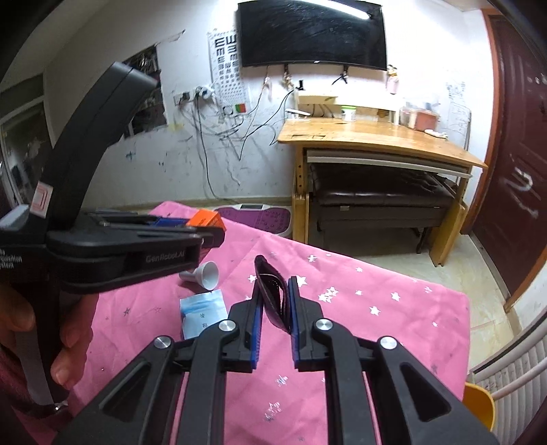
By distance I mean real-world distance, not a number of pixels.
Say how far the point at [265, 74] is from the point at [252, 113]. about 30.1 cm
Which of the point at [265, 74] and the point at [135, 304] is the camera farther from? the point at [265, 74]
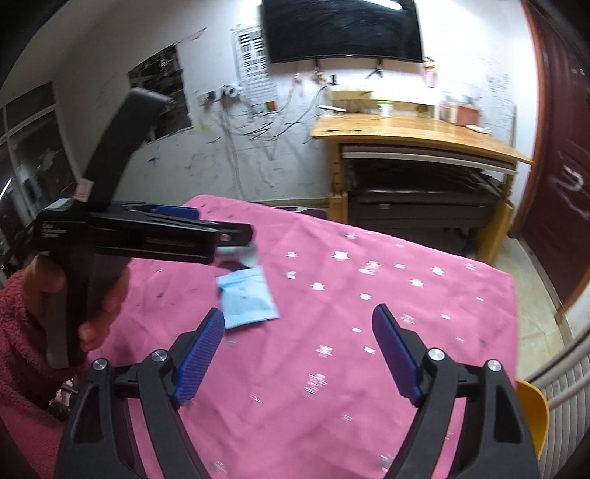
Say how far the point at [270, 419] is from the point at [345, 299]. about 13.0 cm
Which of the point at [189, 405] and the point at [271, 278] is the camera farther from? the point at [271, 278]
